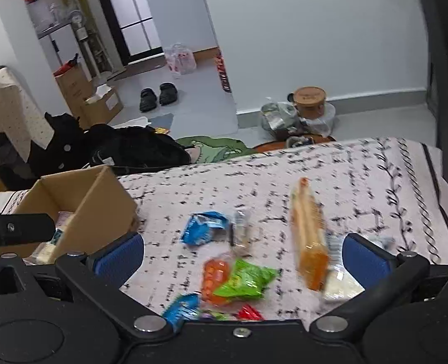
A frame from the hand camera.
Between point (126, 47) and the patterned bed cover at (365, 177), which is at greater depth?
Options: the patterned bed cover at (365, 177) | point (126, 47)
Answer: point (126, 47)
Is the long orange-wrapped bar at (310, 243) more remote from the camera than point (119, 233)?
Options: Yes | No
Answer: No
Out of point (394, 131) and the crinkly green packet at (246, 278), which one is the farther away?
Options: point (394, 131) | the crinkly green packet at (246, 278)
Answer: point (394, 131)
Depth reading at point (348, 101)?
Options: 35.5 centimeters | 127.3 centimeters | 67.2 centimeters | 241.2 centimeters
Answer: 127.3 centimeters
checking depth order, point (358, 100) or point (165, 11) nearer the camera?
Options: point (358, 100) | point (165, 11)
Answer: point (358, 100)
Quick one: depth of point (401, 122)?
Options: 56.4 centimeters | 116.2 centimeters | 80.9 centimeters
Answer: 116.2 centimeters
